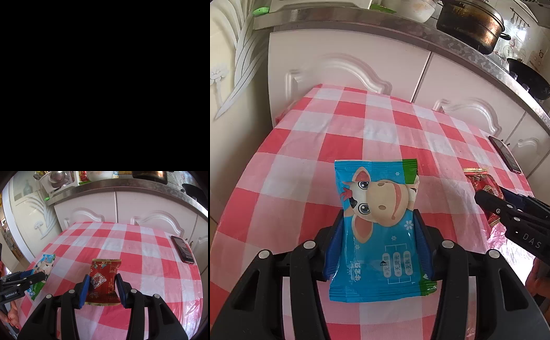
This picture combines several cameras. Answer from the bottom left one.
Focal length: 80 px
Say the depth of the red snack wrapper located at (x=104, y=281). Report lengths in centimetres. 10.4 centimetres
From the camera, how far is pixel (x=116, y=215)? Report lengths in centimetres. 32.4 centimetres
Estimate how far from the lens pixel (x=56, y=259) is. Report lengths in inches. 8.7 inches
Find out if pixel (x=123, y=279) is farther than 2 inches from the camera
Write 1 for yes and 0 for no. 1
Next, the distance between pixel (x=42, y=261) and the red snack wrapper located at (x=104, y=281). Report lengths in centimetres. 16.2 centimetres
